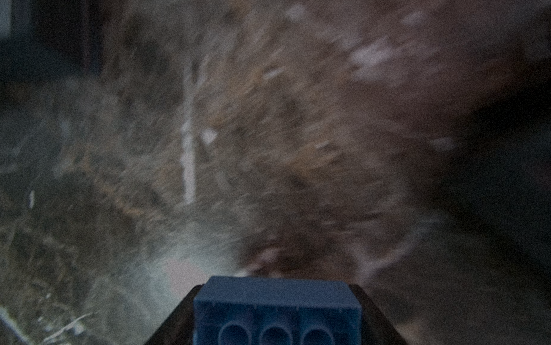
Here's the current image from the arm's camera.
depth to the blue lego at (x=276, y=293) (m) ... 0.081
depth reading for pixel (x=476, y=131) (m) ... 0.120
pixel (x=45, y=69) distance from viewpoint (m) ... 0.128
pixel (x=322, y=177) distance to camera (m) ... 0.123
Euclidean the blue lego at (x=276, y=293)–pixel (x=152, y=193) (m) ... 0.098
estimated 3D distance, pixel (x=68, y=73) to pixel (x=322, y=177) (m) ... 0.177
